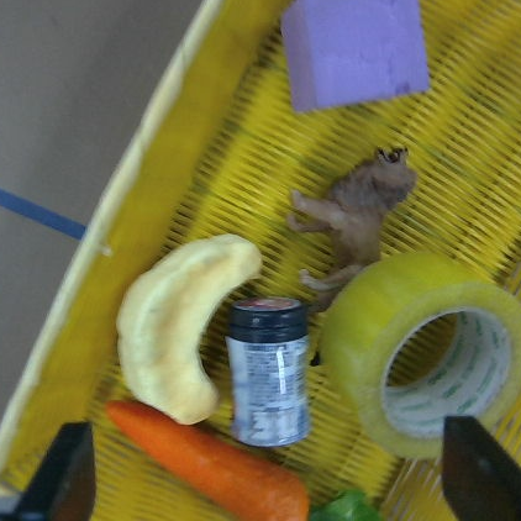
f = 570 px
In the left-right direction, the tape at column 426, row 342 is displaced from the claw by 123 mm to the right.
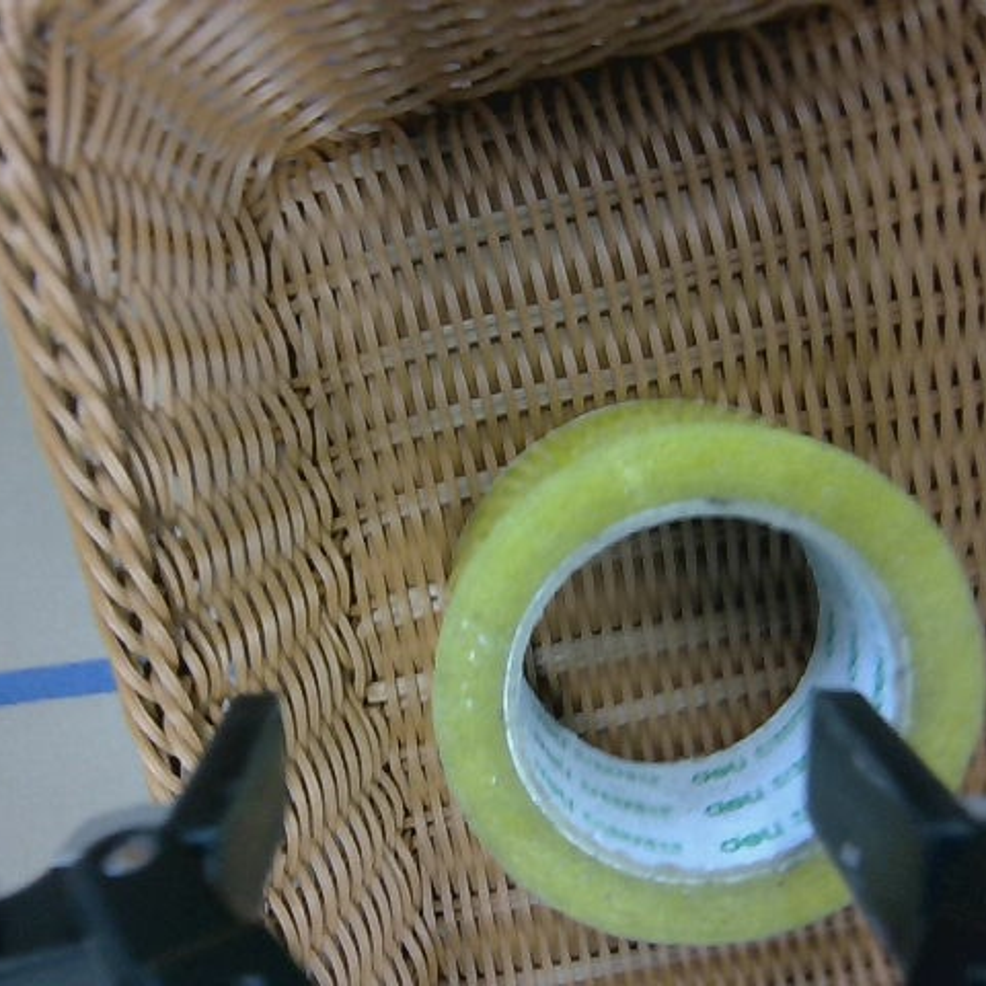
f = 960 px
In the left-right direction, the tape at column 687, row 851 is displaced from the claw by 33 mm to the right.
